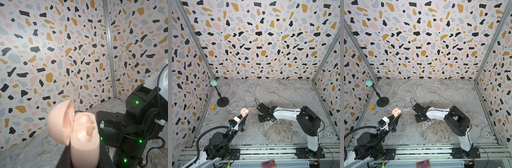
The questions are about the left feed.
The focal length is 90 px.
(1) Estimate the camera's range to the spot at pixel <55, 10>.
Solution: Approx. 66.7 centimetres.
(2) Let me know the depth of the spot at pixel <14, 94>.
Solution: Approx. 56.2 centimetres.
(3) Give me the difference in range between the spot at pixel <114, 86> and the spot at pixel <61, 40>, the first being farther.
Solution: Approx. 31.0 centimetres.
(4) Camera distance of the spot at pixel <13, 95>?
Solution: Approx. 55.7 centimetres.
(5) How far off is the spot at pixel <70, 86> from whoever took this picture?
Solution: Approx. 76.3 centimetres.
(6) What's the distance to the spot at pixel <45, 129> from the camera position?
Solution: Approx. 66.3 centimetres.
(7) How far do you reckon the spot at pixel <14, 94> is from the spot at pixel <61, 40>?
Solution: Approx. 45.7 centimetres.
